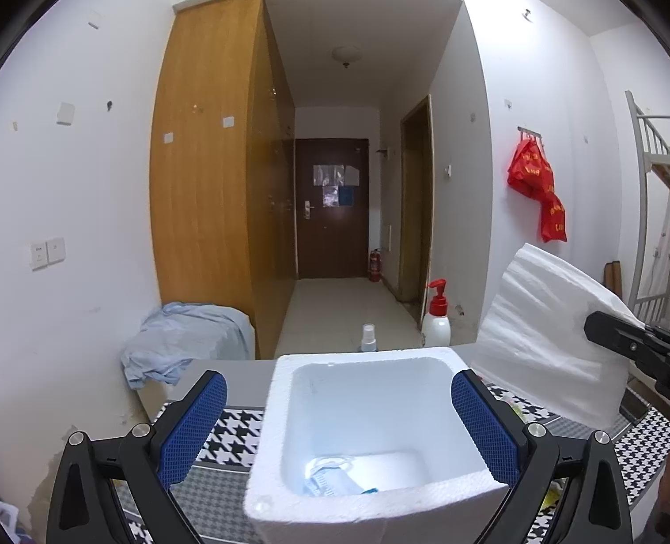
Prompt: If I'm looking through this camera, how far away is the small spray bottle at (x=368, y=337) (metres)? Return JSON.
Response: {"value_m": 0.396}

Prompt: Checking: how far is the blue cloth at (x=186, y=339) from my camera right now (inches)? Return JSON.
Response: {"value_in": 42.3}

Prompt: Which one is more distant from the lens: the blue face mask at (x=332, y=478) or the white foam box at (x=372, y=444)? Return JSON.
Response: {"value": "white foam box"}

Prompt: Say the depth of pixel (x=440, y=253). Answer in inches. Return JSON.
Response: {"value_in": 76.1}

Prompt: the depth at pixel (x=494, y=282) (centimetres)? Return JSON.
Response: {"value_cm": 132.7}

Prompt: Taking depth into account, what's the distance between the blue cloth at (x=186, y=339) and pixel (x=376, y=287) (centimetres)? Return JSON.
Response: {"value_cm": 275.1}

